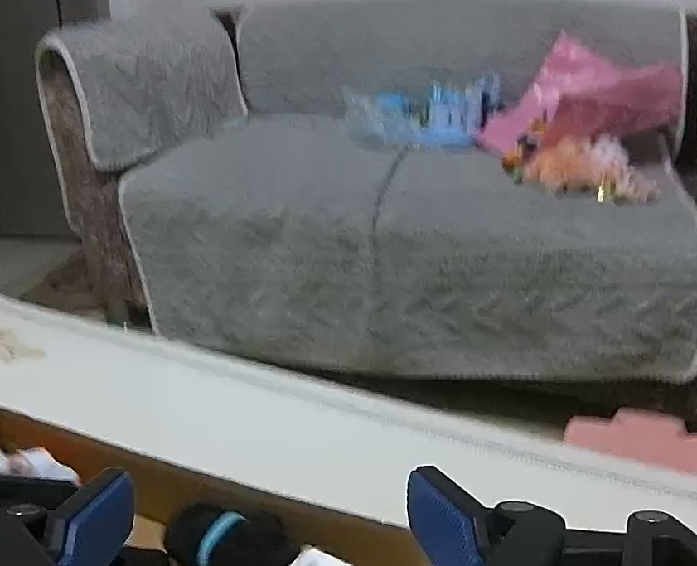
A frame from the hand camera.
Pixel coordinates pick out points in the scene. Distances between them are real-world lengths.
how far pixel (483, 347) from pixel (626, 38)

approx. 2.7 feet

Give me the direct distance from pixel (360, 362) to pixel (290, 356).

approx. 0.5 feet

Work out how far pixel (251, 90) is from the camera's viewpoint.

approx. 5.5 feet

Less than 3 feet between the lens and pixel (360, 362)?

no

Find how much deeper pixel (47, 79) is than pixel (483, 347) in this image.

approx. 0.7 feet

